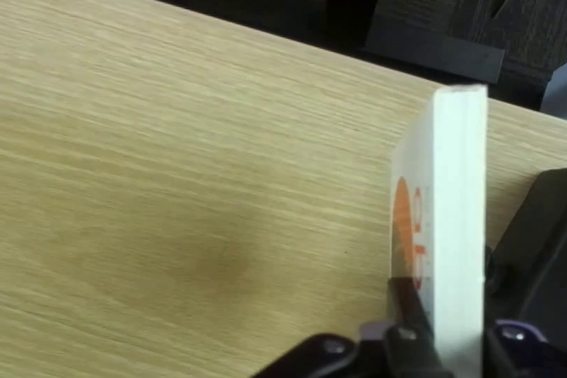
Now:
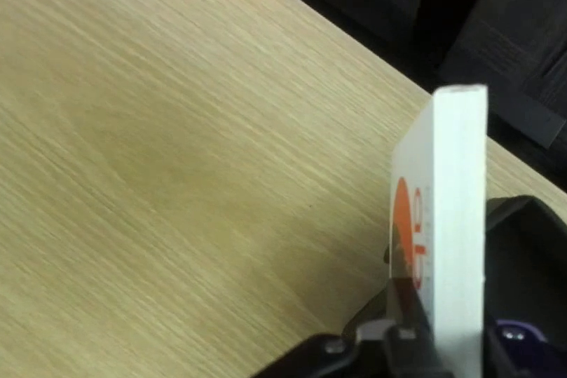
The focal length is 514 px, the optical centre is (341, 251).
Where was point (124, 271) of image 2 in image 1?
out of view
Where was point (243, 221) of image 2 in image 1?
[278, 299]
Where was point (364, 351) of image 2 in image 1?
on the gripper
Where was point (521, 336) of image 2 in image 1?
on the gripper
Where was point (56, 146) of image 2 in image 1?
[29, 297]
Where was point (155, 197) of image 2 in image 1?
[167, 311]
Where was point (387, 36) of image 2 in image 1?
[299, 30]
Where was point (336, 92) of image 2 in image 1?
[327, 117]
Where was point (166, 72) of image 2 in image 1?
[125, 165]
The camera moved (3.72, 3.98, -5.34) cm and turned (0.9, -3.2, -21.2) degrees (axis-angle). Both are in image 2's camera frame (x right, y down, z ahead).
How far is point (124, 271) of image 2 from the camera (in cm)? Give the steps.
Match in image 1: out of view, so can't triangulate
Depth by eye ~ 34.7 cm
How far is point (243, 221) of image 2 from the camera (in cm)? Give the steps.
Match in image 1: (278, 299)
Lens distortion: small
Without the rotation = (278, 299) rotated by (-0.9, 3.2, 21.2) degrees = (292, 286)
Disparity in y = 286 - 221 = 65 px
Pixels from centre = 286 - 251 = 35 px
Depth = (focal length * move down - pixels from centre * move ahead) / disparity = (514 * 3.98 - 35 * (-5.34)) / 65 = (2045.72 - (-186.9)) / 65 = 2232.62 / 65 = 34.3 cm
